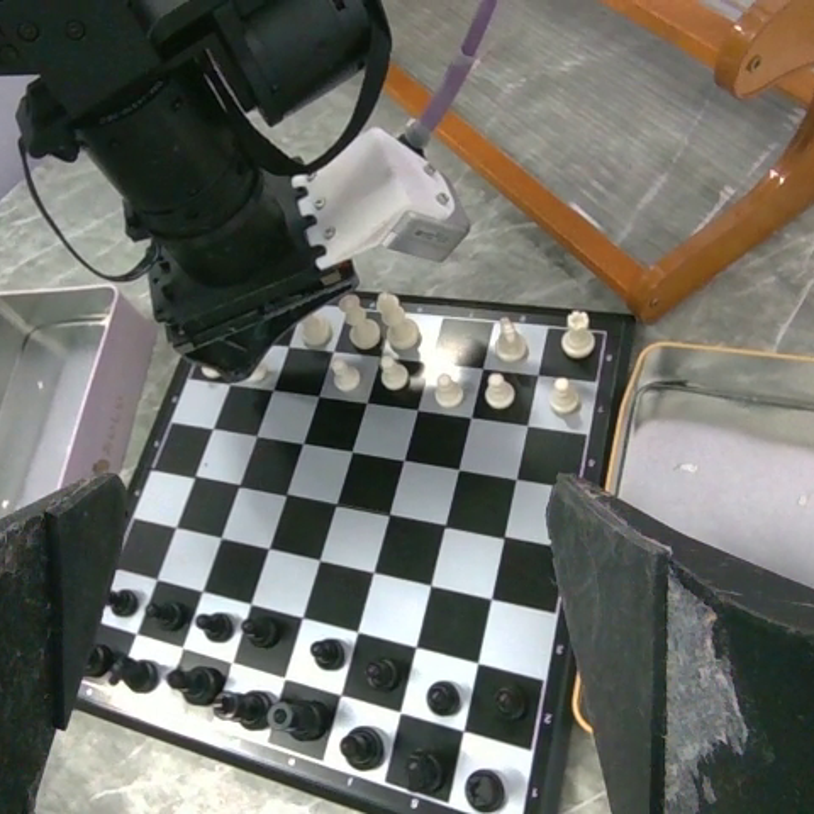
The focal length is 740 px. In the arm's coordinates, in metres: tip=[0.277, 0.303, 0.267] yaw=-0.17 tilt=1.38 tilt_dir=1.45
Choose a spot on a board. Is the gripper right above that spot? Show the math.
Board: pixel (336, 516)
Going straight down, the gripper lands at: (485, 676)
Gap right in the picture ≈ -0.076 m
Gap up in the picture ≈ 0.087 m
Picture right, in the arm's axes = (cos(yaw), sin(yaw)) = (cos(-0.17), sin(-0.17)) = (0.986, -0.169)
Picture up, in the arm's axes = (-sin(yaw), cos(yaw)) = (0.169, 0.986)
Move = gap right · picture right + gap up · picture up = -0.076 · (0.986, -0.169) + 0.087 · (0.169, 0.986) = (-0.060, 0.099) m
Target = tip + move = (0.277, 0.303) + (-0.060, 0.099) = (0.217, 0.402) m
Distance to move = √((-0.060)² + 0.099²) = 0.116 m
Lined up (within 0.02 m)? 0.116 ≥ 0.02, so no
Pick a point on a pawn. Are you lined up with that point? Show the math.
Pawn: pixel (501, 390)
Going straight down, the gripper lands at: (485, 676)
Gap right in the picture ≈ 0.021 m
Gap up in the picture ≈ 0.147 m
Picture right, in the arm's axes = (cos(yaw), sin(yaw)) = (cos(-0.17), sin(-0.17)) = (0.986, -0.169)
Picture up, in the arm's axes = (-sin(yaw), cos(yaw)) = (0.169, 0.986)
Move = gap right · picture right + gap up · picture up = 0.021 · (0.986, -0.169) + 0.147 · (0.169, 0.986) = (0.046, 0.141) m
Target = tip + move = (0.277, 0.303) + (0.046, 0.141) = (0.323, 0.444) m
Distance to move = √(0.046² + 0.141²) = 0.148 m
Lined up (within 0.02 m)? 0.148 ≥ 0.02, so no
